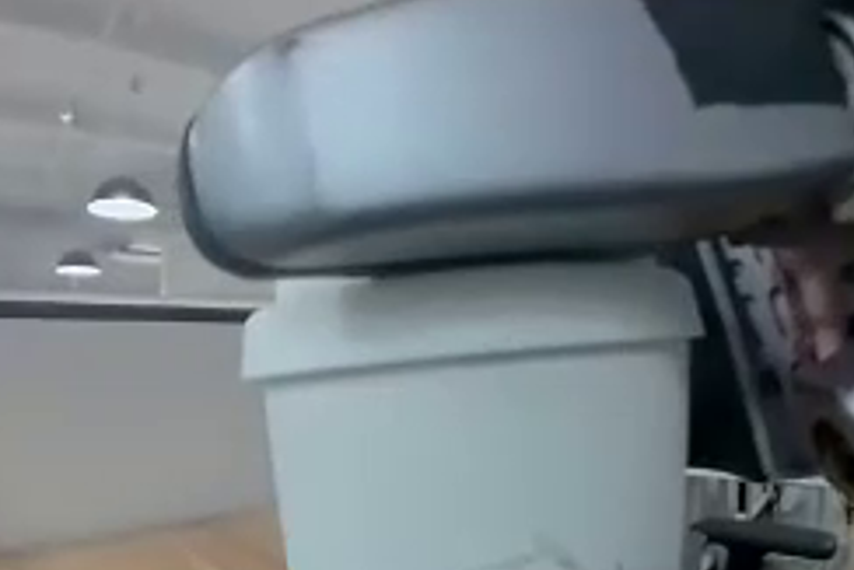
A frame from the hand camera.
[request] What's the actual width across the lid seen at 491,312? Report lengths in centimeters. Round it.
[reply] My estimate is 1 cm.
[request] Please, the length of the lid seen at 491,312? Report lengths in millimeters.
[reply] Approximately 61 mm.
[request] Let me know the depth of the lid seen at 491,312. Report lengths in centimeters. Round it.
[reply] The depth is 6 cm.
